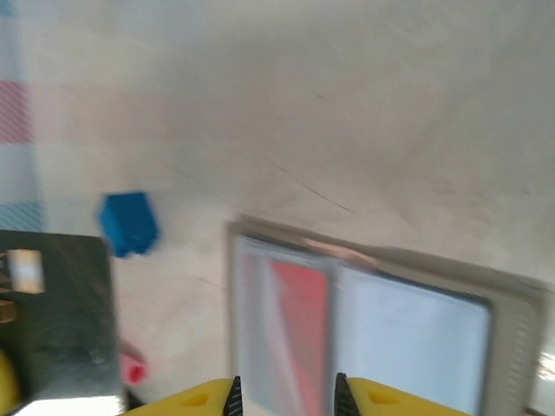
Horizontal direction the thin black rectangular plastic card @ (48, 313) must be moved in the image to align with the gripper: right.
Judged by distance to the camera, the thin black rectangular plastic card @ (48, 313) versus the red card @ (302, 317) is closer.
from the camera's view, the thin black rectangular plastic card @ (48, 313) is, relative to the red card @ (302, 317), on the left.
